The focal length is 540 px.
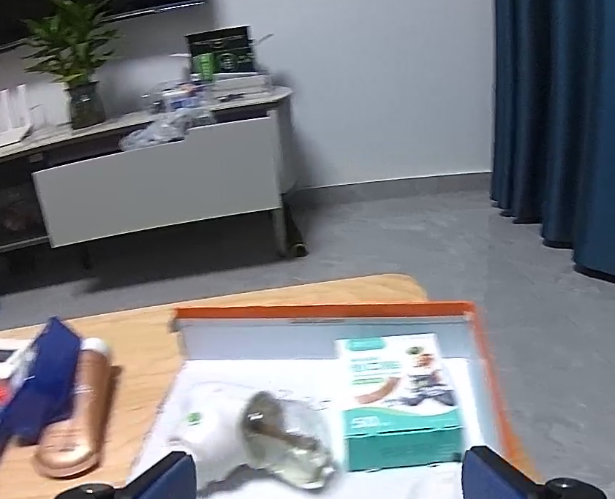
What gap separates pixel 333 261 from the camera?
1.485m

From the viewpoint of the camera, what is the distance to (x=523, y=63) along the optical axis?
1440mm

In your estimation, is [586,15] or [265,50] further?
[265,50]

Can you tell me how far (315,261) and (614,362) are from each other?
82.2 cm

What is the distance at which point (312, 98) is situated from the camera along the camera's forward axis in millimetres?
1719

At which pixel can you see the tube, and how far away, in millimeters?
[73,421], 346 millimeters

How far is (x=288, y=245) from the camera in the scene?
154.8cm

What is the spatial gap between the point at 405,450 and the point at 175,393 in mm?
185

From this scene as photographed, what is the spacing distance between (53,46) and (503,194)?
1420mm

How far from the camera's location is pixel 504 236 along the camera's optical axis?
1556 millimetres

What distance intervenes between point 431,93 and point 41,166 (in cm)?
122.5

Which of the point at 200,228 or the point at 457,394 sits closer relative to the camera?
the point at 457,394

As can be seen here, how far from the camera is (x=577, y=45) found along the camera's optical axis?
4.005 ft

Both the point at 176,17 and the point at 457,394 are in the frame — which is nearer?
the point at 457,394

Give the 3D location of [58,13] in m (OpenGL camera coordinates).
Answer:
(-0.677, 0.669, -1.290)

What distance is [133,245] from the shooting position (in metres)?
1.709

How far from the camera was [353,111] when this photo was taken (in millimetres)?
1751

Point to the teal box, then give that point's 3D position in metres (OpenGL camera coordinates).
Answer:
(398, 400), at (0.055, -0.089, -0.313)

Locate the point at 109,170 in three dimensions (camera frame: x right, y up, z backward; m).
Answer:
(-0.477, 0.201, -1.255)
